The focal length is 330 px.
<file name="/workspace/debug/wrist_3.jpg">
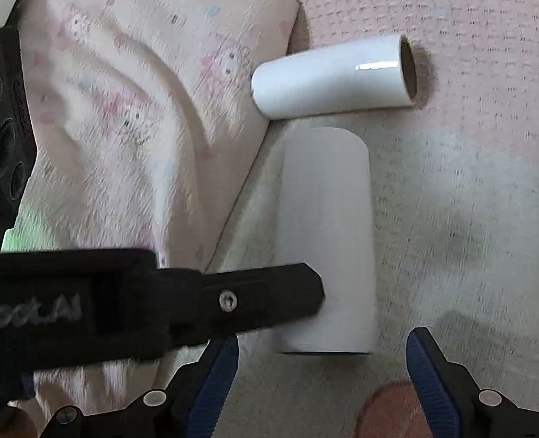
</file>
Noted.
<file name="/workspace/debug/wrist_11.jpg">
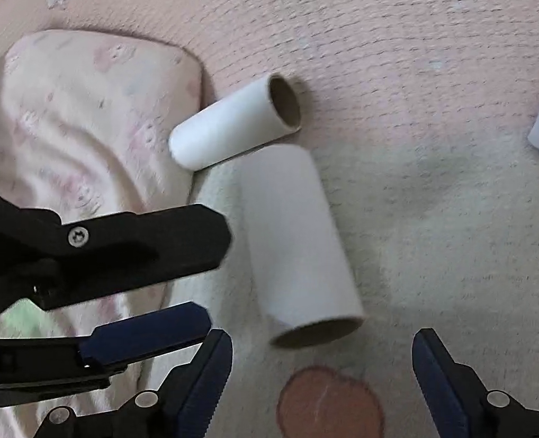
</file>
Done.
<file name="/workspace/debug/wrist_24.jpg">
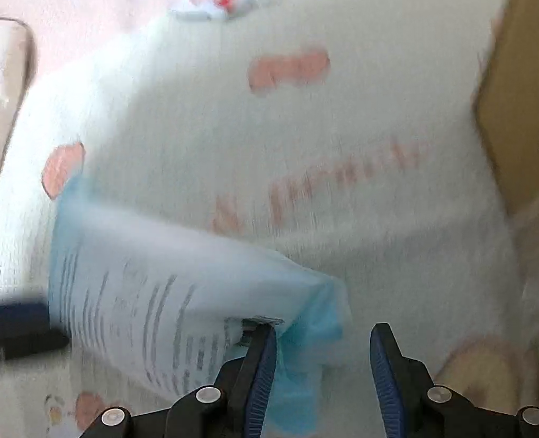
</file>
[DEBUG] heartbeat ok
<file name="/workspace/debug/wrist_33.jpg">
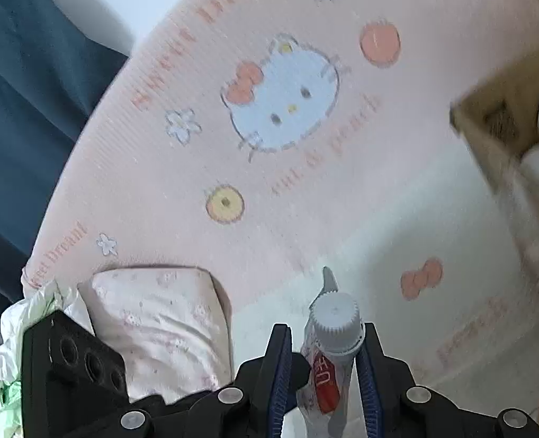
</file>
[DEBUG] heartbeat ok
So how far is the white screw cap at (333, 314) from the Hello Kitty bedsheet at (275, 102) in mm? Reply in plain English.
Estimated: 465 millimetres.

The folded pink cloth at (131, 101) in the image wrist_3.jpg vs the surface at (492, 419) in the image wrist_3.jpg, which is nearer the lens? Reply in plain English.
The surface at (492, 419) in the image wrist_3.jpg, it seems.

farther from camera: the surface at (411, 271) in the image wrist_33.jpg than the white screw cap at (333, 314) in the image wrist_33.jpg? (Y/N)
Y

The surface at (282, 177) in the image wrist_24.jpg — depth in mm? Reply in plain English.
The surface at (282, 177) in the image wrist_24.jpg sits about 169 millimetres away.

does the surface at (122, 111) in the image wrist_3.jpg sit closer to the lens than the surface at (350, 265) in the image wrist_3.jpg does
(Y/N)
N

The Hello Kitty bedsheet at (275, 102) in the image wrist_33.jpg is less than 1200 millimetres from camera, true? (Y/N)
Y

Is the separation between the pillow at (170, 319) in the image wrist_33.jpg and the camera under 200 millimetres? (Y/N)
N

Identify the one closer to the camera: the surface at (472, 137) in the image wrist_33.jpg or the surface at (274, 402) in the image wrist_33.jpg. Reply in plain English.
The surface at (274, 402) in the image wrist_33.jpg sits closer.

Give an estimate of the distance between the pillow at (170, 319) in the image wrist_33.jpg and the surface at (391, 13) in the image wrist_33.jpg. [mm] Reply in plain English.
The distance is about 618 millimetres.

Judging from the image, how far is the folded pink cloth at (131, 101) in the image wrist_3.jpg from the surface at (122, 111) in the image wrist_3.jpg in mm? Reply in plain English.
Somewhere around 8 millimetres.

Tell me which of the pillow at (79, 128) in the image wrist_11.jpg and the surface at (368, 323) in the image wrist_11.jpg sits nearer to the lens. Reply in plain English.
the surface at (368, 323) in the image wrist_11.jpg

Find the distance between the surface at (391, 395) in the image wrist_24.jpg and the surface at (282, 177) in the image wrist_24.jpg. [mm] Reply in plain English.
Somewhere around 121 millimetres.

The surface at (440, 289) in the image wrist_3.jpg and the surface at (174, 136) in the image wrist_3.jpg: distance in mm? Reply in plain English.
~163 millimetres

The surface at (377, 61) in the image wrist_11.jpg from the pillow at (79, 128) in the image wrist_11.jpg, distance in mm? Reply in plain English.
Just about 240 millimetres.

